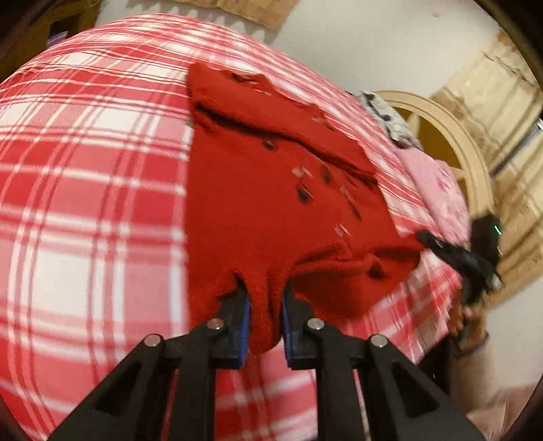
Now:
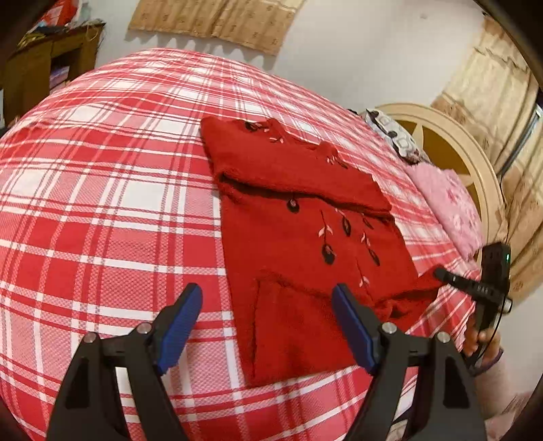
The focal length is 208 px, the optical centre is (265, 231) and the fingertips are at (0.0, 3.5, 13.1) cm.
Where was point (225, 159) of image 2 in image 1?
[204, 92]
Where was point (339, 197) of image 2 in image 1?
[321, 147]
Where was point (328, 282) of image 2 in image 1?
[302, 219]
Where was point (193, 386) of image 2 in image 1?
[125, 311]
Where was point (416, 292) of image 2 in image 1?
[399, 251]
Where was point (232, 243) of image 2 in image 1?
[198, 167]
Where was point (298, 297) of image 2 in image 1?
[265, 229]
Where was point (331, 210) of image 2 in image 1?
[311, 158]
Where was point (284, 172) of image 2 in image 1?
[265, 114]
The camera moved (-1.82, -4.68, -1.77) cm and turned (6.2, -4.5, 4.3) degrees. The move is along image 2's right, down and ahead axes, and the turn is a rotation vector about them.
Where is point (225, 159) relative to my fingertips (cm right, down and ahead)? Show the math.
Same point in image 1: (204, 92)
Lens distortion: too large to triangulate
Depth ≈ 22.8 cm
Right of the camera ≈ -4.6 cm
Down from the camera ≈ -8.3 cm
Offset = (right, down, depth) - fingertips = (-4.6, -8.3, 22.8) - (0.0, 3.5, 13.1) = (-4.6, -11.8, 9.7) cm
Between the fingers? no
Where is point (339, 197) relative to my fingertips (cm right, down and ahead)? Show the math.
Same point in image 1: (321, 147)
Lens distortion: too large to triangulate
Depth ≈ 30.7 cm
Right of the camera ≈ 11.5 cm
Down from the camera ≈ -5.3 cm
Offset = (right, down, depth) - fingertips = (11.5, -5.3, 30.7) - (0.0, 3.5, 13.1) = (11.5, -8.8, 17.6) cm
Between the fingers? no
